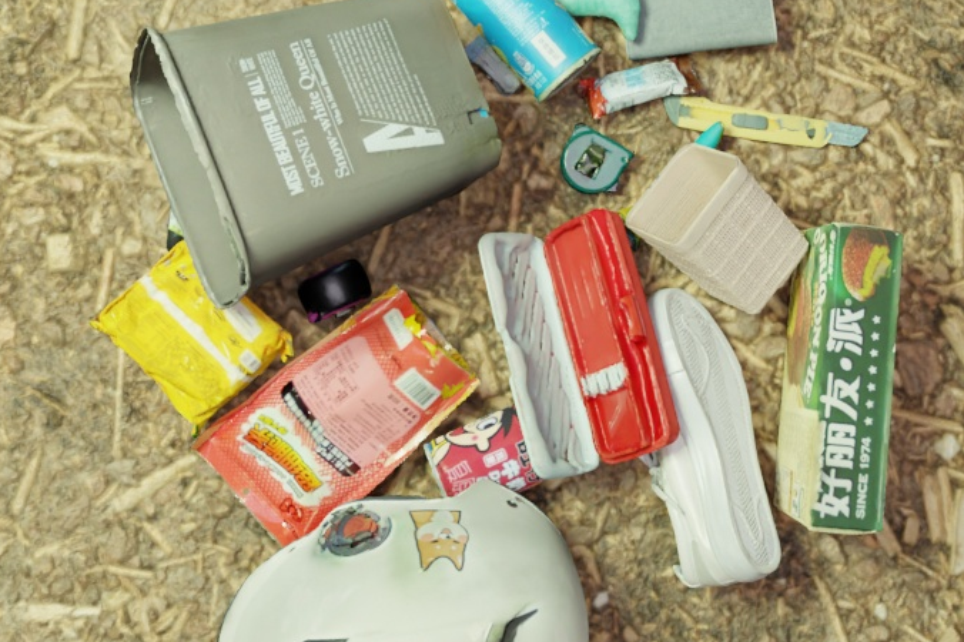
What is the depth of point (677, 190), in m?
1.099
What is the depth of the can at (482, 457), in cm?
105.1
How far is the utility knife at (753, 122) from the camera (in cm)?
113.9
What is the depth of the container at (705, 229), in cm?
107.0
